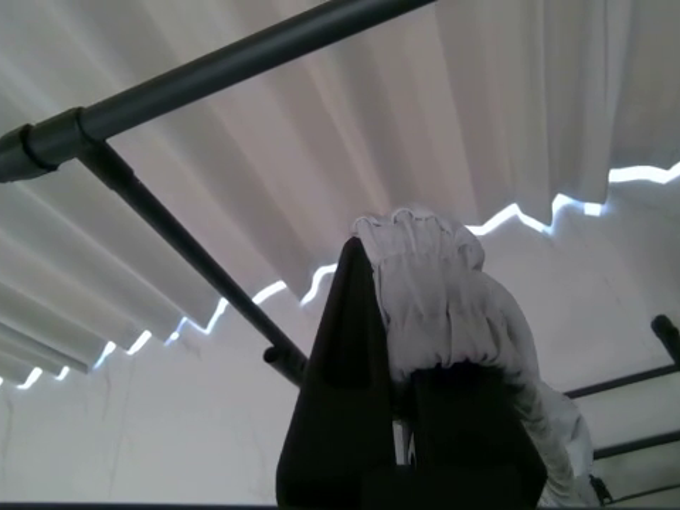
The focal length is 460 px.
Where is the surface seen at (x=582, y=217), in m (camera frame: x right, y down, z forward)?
(0.747, -0.115, 1.394)

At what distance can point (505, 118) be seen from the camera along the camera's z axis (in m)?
1.17

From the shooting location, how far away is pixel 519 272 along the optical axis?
137.1 cm

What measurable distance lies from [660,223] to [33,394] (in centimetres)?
221.4

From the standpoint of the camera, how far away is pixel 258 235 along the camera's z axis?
4.487ft

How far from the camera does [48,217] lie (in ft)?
3.92

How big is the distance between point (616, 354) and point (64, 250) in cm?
151.1

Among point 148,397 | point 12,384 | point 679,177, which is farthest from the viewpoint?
point 12,384

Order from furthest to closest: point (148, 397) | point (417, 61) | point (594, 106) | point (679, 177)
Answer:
point (148, 397)
point (679, 177)
point (594, 106)
point (417, 61)

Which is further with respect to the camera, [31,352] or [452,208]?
[31,352]

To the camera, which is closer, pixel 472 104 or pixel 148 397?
pixel 472 104

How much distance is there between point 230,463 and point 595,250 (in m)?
1.24

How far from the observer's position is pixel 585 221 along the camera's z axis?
1384 mm

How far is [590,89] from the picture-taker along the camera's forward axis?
1110 mm

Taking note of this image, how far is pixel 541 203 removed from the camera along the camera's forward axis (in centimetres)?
137.8

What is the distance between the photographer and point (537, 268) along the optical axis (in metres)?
1.36

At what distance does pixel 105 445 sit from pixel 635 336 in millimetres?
1630

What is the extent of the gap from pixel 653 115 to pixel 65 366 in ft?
6.82

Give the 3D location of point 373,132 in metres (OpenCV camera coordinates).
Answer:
(0.087, -0.305, 1.144)

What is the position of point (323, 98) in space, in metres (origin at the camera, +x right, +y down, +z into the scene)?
(-0.034, -0.362, 1.063)

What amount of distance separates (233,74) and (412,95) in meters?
0.89

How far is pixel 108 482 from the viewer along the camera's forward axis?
56.67 inches
